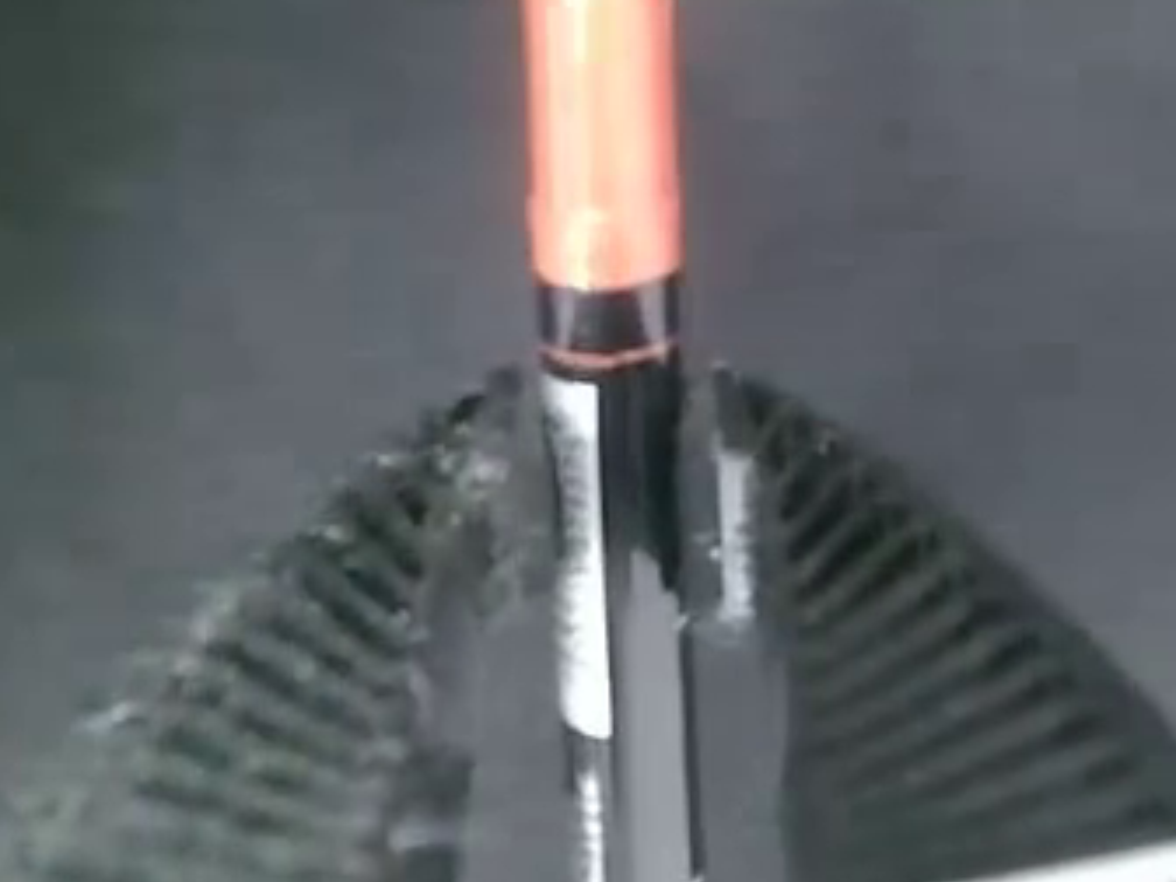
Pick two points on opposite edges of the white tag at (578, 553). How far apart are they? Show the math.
Physical span ≈ 2.9 cm
Edge pixels: (569, 381), (588, 738)
Span in the image = √((588 - 569)² + (738 - 381)²) = 358 px
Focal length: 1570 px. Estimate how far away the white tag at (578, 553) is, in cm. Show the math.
Depth = focal length · physical span / span in the image = 1570 · 2.9 / 358 = 12.7 cm
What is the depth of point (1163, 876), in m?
0.08
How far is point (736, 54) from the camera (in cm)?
14.2
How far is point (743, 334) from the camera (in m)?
0.15
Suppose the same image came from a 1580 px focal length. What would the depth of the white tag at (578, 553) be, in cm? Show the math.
Depth = focal length · physical span / span in the image = 1580 · 2.9 / 358 = 12.8 cm
